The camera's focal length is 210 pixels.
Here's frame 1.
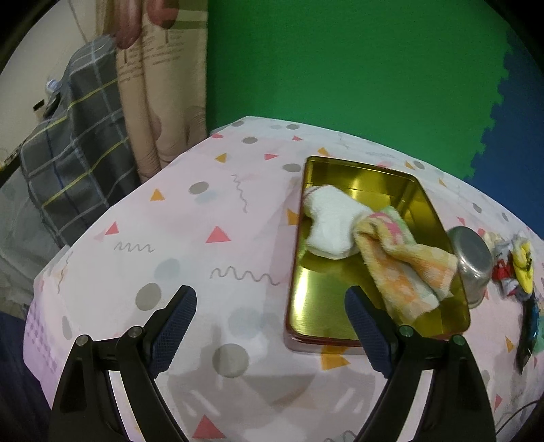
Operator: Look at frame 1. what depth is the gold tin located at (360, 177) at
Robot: approx. 28.3 centimetres
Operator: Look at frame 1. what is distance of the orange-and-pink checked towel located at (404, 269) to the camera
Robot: approx. 16.8 centimetres
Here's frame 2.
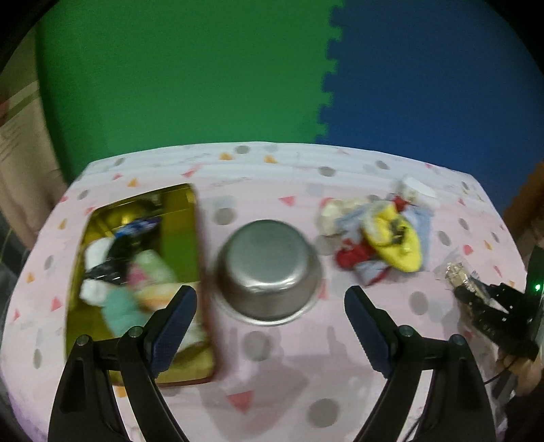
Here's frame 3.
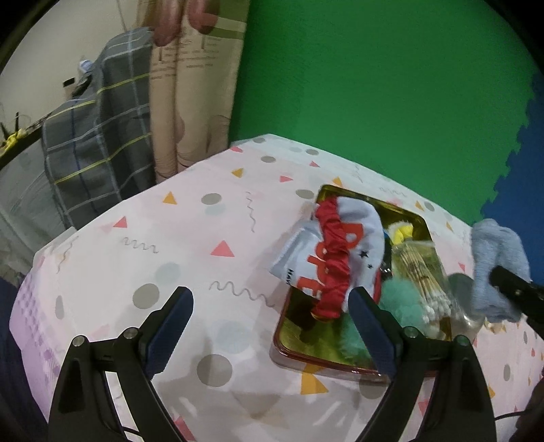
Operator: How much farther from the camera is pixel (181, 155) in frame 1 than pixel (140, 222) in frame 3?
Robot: 11.4 centimetres
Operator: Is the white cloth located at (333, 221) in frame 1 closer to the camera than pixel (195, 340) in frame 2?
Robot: no
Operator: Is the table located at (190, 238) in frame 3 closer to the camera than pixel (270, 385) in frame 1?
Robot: no
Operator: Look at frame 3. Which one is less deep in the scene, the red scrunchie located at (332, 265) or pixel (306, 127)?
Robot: the red scrunchie located at (332, 265)
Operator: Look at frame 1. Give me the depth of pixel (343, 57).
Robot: approx. 32.9 centimetres
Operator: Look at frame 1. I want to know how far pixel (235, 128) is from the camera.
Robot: approx. 46.2 centimetres
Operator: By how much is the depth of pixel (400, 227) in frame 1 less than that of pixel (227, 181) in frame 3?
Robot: 16.9 centimetres
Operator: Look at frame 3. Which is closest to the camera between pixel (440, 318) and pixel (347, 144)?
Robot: pixel (440, 318)
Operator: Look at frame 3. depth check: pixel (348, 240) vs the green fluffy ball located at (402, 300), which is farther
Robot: pixel (348, 240)
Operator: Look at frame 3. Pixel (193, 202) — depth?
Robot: approx. 31.0 centimetres
